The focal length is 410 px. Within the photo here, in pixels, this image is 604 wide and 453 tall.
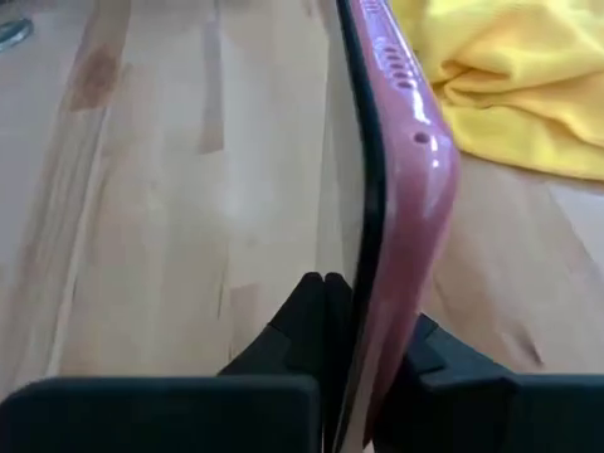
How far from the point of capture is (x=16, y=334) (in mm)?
226

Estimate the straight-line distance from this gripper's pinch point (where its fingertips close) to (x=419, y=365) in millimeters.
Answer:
48

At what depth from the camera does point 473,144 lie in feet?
0.794

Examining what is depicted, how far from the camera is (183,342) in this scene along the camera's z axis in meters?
0.208

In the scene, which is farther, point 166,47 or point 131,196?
point 166,47

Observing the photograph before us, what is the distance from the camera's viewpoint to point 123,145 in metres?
0.301

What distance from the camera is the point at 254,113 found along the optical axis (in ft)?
0.979

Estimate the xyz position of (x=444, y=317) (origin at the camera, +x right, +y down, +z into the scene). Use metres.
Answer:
(0.068, 0.044, 0.195)

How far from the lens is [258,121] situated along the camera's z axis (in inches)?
11.55

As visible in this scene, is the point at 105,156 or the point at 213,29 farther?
the point at 213,29

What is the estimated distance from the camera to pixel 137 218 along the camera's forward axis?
0.852 ft

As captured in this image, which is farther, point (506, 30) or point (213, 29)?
point (213, 29)

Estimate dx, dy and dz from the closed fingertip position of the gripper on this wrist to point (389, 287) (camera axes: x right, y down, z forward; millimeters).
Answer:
(-1, -10, -53)

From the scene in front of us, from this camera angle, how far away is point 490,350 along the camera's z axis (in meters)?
0.183

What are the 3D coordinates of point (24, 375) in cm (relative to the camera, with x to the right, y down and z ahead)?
(-14.2, 7.6, 21.1)

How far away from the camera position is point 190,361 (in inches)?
7.95

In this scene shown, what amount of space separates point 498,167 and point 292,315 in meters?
0.205

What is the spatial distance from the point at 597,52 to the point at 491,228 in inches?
4.83

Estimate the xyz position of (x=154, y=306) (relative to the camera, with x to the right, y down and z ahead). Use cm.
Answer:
(-8.0, 4.3, 22.3)

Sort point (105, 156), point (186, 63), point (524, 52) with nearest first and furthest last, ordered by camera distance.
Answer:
point (524, 52)
point (105, 156)
point (186, 63)

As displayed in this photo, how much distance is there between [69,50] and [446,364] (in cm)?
44.9

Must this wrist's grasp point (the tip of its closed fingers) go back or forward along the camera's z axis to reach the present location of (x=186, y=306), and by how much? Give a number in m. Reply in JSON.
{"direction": "forward", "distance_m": 0.111}

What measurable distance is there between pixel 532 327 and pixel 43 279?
0.266 meters

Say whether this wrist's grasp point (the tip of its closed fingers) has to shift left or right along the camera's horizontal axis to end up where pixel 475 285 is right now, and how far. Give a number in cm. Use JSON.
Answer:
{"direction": "right", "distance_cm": 7.3}

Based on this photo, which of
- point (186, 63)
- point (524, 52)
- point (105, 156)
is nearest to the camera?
point (524, 52)

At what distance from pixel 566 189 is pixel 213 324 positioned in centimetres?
20.5

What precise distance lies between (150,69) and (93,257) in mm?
184
